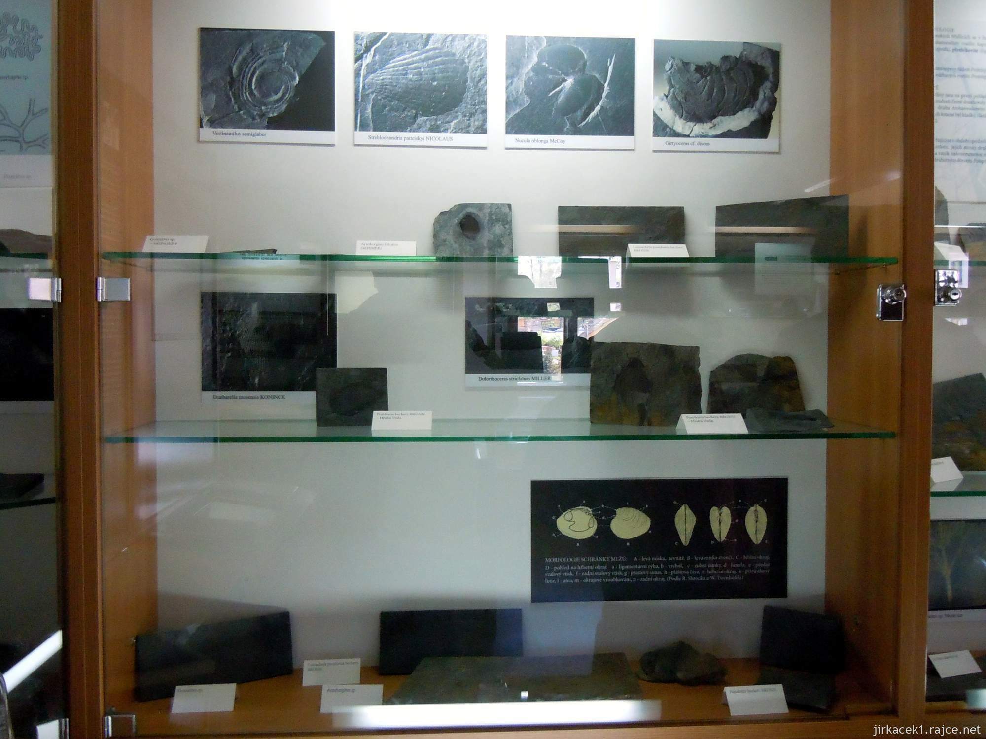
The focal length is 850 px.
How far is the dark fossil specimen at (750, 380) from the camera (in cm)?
136.8
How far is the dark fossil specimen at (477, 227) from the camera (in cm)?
117.4
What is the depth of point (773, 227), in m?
1.337
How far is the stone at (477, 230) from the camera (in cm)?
117.4
